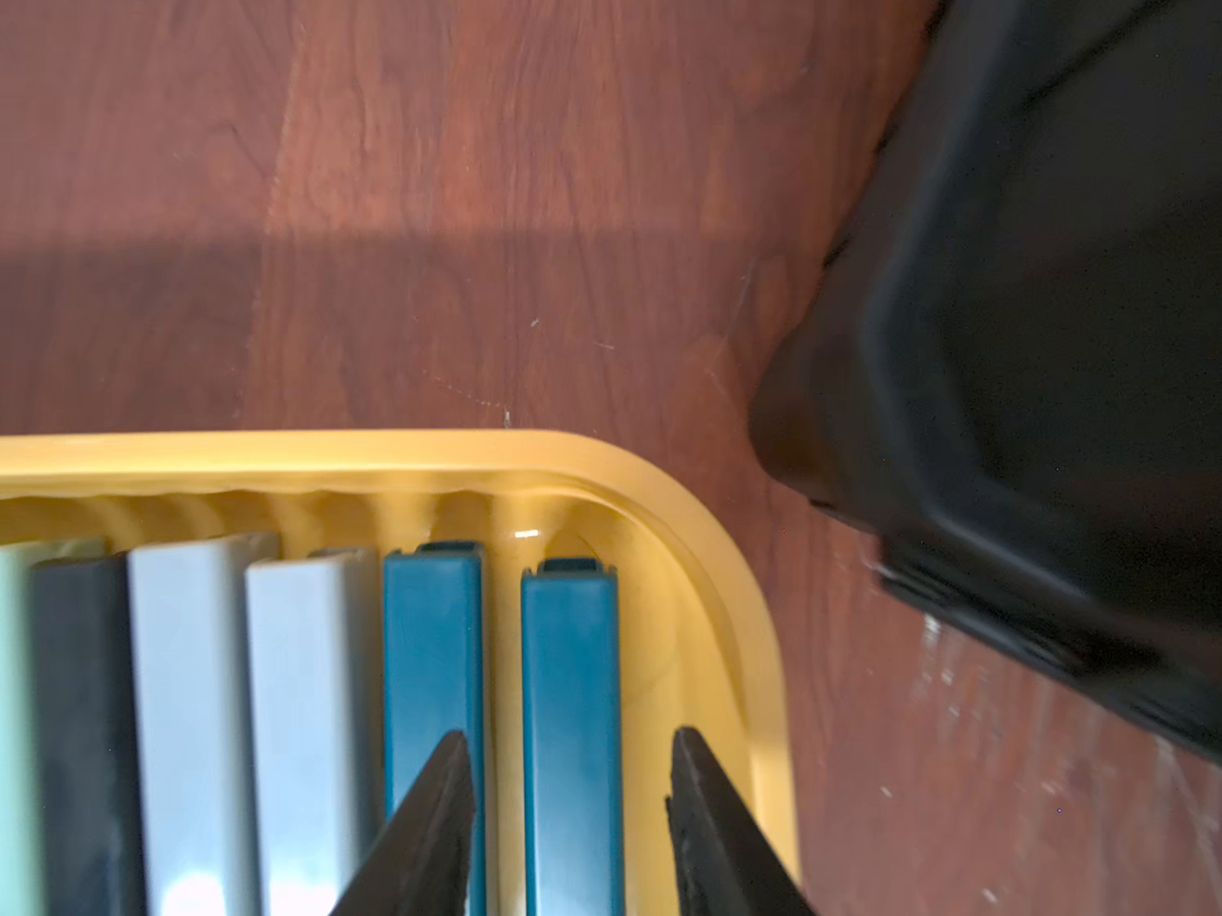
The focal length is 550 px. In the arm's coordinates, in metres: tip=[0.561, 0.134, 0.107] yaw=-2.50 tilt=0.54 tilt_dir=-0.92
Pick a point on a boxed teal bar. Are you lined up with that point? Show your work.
Boxed teal bar: at (572, 594)
Spot straight below the gripper: (584, 668)
Gap right in the image ≈ -0.003 m
Gap up in the image ≈ 0.019 m
Image right, in the arm's axes = (cos(yaw), sin(yaw)) = (cos(-2.50), sin(-2.50)) = (-0.801, -0.598)
Image up, in the arm's axes = (-sin(yaw), cos(yaw)) = (0.598, -0.801)
Move = gap right × image right + gap up × image up = -0.003 × (-0.801, -0.598) + 0.019 × (0.598, -0.801) = (0.014, -0.013) m
Goal = tip + move = (0.561, 0.134) + (0.014, -0.013) = (0.575, 0.121) m
Length of the move = √(0.014² + (-0.013)²) = 0.019 m
Lined up (within 0.02 m)? 0.019 < 0.02, so yes
